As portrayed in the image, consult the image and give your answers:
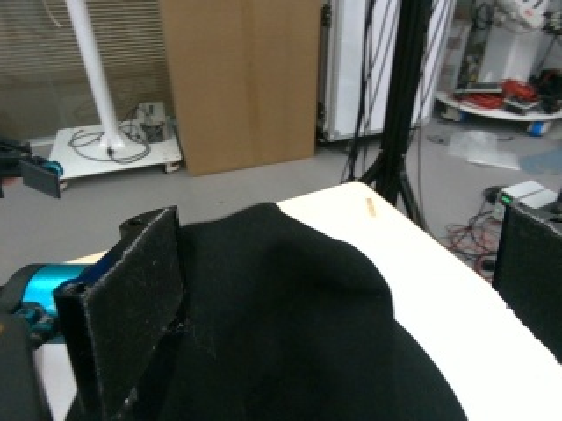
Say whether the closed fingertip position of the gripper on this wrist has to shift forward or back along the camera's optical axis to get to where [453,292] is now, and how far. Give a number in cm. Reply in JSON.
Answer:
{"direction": "forward", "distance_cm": 41.0}

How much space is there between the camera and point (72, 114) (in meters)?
2.442

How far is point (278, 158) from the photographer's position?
2226 millimetres

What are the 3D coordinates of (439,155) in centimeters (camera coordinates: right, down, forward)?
(101.2, -35.2, 237.7)

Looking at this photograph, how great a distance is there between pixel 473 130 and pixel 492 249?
139.4 centimetres

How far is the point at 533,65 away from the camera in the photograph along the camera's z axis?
9.865ft

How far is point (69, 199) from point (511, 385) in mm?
2040

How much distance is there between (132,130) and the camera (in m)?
2.368

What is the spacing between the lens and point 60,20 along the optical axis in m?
2.155

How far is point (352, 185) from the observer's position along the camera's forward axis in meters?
0.810

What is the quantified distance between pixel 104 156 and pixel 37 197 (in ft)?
1.251

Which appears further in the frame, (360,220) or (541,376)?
(360,220)

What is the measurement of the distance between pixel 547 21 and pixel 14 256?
3247mm

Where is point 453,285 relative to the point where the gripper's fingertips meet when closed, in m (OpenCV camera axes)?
(0.233, 0.098, 0.420)

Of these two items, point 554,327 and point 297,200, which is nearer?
point 554,327

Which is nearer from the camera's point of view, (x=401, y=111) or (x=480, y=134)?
(x=401, y=111)

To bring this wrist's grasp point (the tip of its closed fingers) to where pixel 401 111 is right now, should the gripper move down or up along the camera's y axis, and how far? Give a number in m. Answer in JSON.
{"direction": "up", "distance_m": 0.389}

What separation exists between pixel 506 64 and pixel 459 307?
114.43 inches

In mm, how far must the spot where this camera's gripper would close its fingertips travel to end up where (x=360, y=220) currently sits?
588

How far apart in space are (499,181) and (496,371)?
6.520ft

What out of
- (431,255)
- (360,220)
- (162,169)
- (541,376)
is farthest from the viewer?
(162,169)

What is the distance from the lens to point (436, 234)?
1.730 m

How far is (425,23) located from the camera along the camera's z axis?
1.287 meters

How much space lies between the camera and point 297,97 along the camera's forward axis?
6.794 ft

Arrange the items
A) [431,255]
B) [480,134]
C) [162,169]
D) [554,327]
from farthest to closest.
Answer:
[480,134]
[162,169]
[431,255]
[554,327]

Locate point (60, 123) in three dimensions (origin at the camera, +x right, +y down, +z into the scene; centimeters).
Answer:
(-138.1, -54.6, 244.4)

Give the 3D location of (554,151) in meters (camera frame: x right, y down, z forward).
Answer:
(1.780, -0.383, 2.389)
